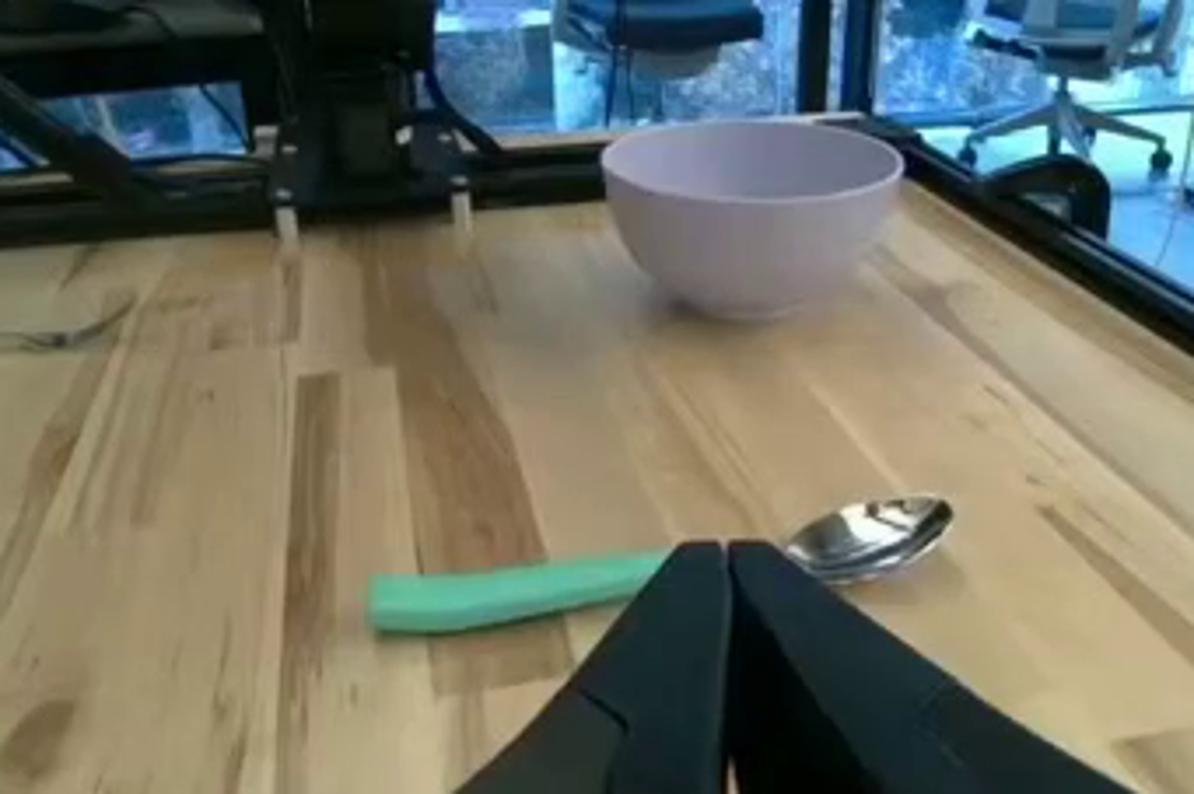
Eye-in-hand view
1. Could you tell me whether the bowl near (x=740, y=222) would fit into a gap 0.19 meters wide? Yes or no?
yes
2. How far is it from the bowl near (x=740, y=222) over to the teal-handled spoon near (x=866, y=536), in meters? Answer in a sentence.
A straight line from the bowl near (x=740, y=222) to the teal-handled spoon near (x=866, y=536) would be 0.189 meters long.
